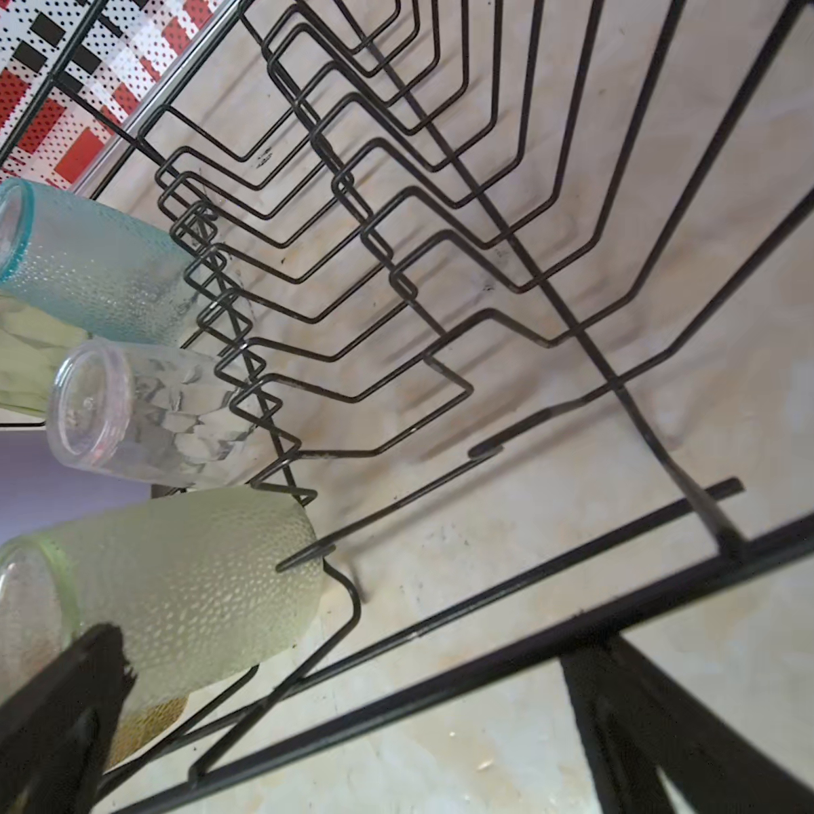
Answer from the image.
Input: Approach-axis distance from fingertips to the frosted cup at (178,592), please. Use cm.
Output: 4.7 centimeters
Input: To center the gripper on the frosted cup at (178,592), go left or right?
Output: left
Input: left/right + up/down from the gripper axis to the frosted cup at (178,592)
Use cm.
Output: left: 5.4 centimeters, down: 3.5 centimeters
